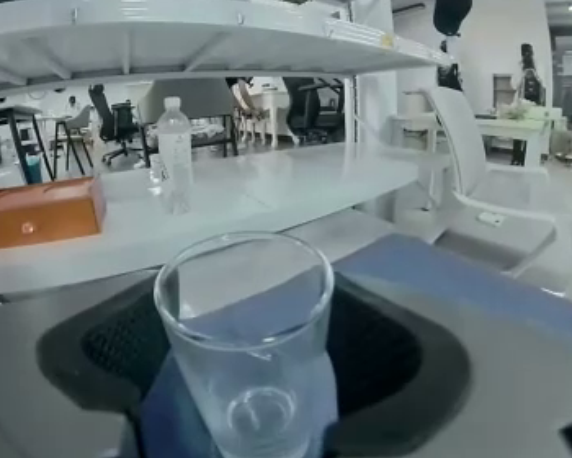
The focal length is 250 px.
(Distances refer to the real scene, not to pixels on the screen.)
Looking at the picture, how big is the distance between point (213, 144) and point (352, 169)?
727 millimetres

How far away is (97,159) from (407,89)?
17.117 ft

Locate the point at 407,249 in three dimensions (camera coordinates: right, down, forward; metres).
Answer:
(0.160, 0.032, 0.323)

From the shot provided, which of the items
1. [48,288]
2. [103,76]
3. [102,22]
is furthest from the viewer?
[103,76]

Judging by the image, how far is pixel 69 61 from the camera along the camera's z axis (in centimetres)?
37.2

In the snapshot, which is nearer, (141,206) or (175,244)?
(175,244)

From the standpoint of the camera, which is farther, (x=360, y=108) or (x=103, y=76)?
(x=360, y=108)

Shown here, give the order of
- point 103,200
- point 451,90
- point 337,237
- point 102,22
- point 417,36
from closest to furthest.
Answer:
1. point 102,22
2. point 103,200
3. point 451,90
4. point 337,237
5. point 417,36

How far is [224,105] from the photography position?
1015 mm

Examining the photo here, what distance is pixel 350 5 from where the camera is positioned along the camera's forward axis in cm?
100.8

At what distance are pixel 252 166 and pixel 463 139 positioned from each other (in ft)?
2.408

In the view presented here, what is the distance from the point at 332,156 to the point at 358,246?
46.3 cm

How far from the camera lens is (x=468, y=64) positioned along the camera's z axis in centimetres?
306.7

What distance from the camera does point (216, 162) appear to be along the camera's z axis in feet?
2.924

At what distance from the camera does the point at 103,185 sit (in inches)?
24.01

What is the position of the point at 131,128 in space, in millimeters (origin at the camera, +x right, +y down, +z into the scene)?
(-2154, -1298, 2801)

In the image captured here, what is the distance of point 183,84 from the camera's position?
87.5cm

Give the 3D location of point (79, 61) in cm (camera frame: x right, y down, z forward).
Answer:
(-53.2, -39.5, 39.5)

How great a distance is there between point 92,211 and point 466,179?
3.211ft

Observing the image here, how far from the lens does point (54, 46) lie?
241mm

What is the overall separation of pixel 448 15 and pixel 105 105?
142.54 inches

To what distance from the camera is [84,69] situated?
19.72 inches

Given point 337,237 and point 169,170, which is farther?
point 337,237
